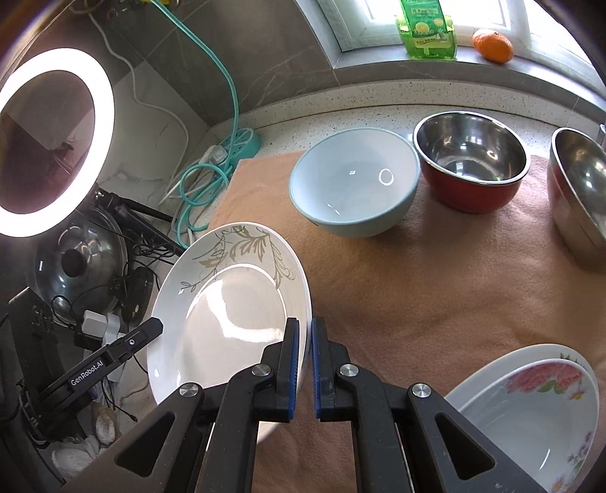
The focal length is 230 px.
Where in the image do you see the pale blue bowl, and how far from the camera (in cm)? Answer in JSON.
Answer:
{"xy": [355, 182], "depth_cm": 20.3}

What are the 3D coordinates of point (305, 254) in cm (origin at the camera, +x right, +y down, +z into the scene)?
(0.1, -0.9, 22.9)

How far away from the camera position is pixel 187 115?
0.435m

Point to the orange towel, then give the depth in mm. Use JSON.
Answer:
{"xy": [397, 288], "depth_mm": 178}

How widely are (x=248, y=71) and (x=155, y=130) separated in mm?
237

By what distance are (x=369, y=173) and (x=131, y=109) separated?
0.495 metres

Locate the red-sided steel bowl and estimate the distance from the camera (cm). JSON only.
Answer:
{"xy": [470, 158], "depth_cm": 17.2}

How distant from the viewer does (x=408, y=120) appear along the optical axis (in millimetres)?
295

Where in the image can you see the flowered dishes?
(530, 410)

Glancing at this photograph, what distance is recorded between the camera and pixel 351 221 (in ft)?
0.503

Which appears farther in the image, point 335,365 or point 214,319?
point 214,319

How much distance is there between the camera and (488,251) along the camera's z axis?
15.2cm

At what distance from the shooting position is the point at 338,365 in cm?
8.4

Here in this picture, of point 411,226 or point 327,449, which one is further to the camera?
point 411,226

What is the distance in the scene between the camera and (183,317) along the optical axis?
0.202 meters

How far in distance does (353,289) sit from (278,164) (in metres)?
0.219

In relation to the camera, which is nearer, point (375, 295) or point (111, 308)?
point (375, 295)

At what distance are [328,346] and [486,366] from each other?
0.112 m

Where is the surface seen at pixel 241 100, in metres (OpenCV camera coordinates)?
(-0.137, -0.355, 0.407)

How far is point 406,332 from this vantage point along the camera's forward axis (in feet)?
0.536

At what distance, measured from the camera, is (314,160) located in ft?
0.671
